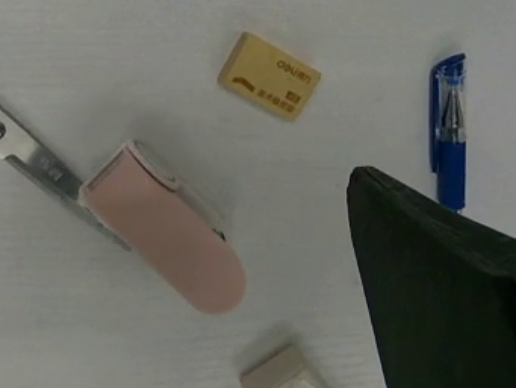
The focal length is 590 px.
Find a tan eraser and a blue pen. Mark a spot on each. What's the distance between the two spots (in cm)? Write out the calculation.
Tan eraser: pixel (259, 71), depth ≈ 21.8 cm
Blue pen: pixel (447, 76), depth ≈ 23.6 cm
Difference across the image ≈ 7.8 cm
Depth difference = 23.6 - 21.8 = 1.8 cm
Total distance = sqrt(difference across the image^2 + depth difference^2) = sqrt(7.8^2 + 1.8^2) = 8.0 cm
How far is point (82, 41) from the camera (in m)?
0.217
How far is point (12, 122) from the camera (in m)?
0.217
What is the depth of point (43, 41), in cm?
21.5
